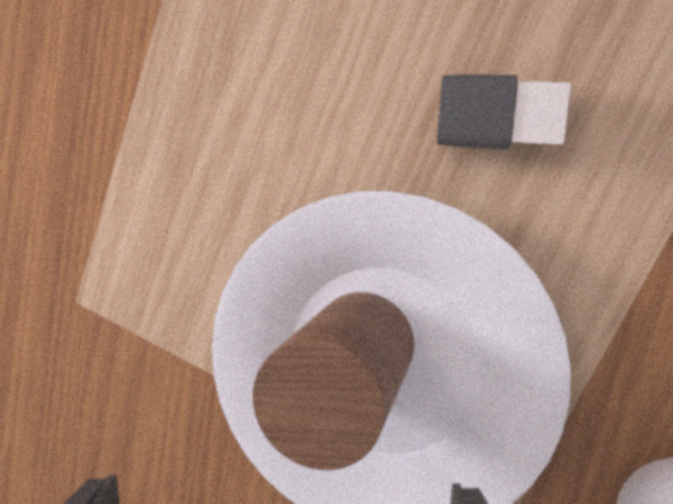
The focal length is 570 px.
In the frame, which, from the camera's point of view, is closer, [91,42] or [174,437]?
[91,42]

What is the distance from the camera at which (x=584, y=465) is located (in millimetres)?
232

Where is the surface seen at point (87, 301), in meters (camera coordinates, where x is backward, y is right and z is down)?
(-0.284, -0.123, 0.024)

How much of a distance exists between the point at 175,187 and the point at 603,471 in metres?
0.218

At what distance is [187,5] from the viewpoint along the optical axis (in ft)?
0.808

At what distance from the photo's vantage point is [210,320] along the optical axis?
0.875ft

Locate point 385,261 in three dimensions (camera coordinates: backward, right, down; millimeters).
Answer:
(-234, 20, 4)

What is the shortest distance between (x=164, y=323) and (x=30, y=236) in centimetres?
8.4

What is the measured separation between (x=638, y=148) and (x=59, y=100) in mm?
251

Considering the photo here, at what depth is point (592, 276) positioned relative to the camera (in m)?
0.220

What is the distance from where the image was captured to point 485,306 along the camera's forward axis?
8.77 inches

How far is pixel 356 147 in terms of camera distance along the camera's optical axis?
0.236 meters

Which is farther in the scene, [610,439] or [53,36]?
[53,36]

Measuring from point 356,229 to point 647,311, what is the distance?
11.4cm

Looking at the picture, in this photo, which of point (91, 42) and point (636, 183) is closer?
point (636, 183)

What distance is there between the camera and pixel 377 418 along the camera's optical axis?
175 mm

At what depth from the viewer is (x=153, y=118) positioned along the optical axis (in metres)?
0.259
